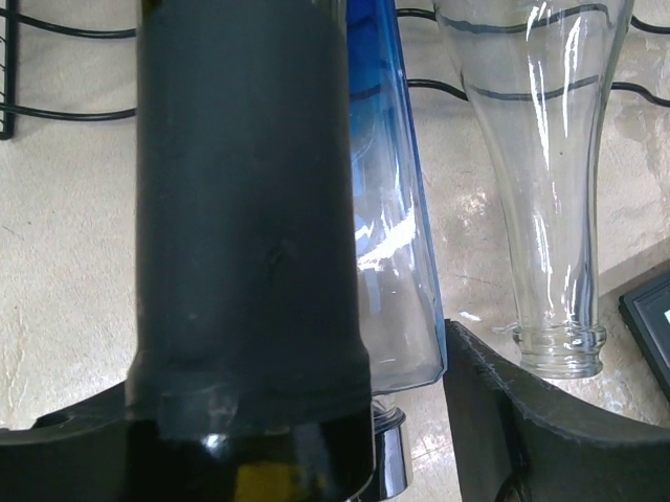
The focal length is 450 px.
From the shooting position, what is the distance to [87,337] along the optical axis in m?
0.201

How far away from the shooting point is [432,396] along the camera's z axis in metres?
0.198

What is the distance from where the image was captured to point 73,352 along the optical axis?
0.201 meters

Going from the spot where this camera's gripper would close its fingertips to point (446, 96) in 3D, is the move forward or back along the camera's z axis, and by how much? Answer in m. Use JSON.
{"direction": "forward", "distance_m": 0.067}

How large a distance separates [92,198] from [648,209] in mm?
262

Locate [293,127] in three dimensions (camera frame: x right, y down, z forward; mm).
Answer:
(-5, -15, 55)

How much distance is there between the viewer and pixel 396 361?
11.9 cm

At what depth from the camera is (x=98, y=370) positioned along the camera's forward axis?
0.200m

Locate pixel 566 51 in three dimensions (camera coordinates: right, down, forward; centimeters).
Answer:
(8.2, -7.0, 15.2)

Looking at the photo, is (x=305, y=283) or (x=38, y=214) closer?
(x=305, y=283)

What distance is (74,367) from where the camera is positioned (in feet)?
0.656

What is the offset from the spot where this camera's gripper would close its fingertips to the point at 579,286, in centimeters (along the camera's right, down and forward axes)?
(8.4, -1.3, 0.6)

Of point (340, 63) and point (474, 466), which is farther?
point (474, 466)

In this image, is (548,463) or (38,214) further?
(38,214)

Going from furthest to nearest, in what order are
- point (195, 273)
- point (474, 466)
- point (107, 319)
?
point (107, 319) > point (474, 466) > point (195, 273)

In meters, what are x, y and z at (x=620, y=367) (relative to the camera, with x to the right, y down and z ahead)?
(0.134, 0.055, 0.200)

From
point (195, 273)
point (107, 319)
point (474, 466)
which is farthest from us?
point (107, 319)

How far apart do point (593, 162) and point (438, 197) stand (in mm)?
69

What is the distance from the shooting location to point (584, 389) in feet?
0.652

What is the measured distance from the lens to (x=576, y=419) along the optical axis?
0.067 metres

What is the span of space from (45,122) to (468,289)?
0.207m

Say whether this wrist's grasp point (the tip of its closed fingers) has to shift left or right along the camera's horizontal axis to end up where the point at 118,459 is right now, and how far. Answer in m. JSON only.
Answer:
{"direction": "left", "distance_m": 0.034}

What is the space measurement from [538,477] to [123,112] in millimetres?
210

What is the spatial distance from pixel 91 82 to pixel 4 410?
14.8 centimetres

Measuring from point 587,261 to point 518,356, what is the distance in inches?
2.53

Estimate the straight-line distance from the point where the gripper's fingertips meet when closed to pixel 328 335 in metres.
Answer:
0.094

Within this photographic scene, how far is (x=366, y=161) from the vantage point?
118mm
